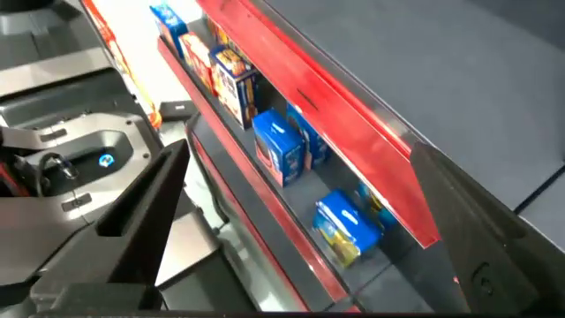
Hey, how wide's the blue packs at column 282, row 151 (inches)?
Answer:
5.7 inches
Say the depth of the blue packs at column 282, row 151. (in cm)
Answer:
50.0 centimeters
